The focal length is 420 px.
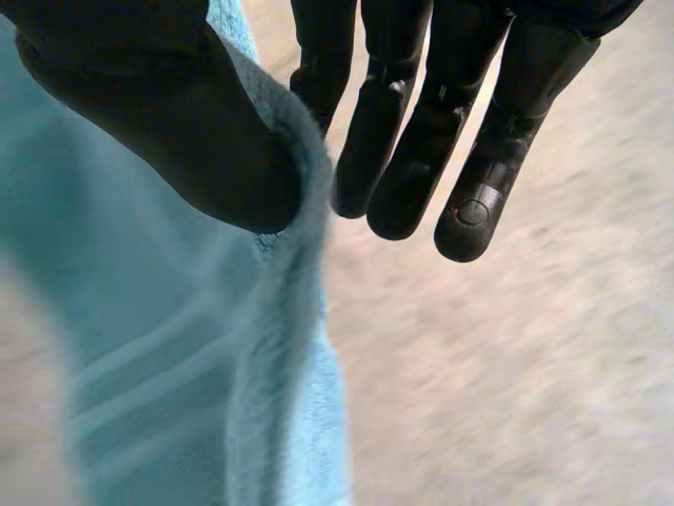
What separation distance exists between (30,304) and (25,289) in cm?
2.0

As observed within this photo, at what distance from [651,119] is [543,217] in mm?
284

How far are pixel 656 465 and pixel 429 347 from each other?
1.276 ft

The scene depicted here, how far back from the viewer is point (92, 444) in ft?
1.683

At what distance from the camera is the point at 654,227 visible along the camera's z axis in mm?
687

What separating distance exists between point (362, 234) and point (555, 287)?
1.046ft

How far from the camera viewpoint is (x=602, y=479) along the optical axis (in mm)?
608

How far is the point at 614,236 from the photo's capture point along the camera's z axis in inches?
26.70

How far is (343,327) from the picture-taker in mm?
600

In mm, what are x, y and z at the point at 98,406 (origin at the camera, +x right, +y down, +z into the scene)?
(-296, 198, 519)

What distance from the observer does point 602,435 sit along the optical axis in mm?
619

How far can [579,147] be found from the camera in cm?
70.1

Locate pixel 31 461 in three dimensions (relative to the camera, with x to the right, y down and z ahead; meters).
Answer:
(-0.374, 0.262, 0.508)

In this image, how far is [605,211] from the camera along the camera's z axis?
68.5cm

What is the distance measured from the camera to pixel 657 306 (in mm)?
662

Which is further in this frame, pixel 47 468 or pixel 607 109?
pixel 607 109

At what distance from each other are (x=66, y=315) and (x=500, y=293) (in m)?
0.617

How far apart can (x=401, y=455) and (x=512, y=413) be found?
178 millimetres

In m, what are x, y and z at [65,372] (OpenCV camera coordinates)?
(-0.346, 0.159, 0.532)
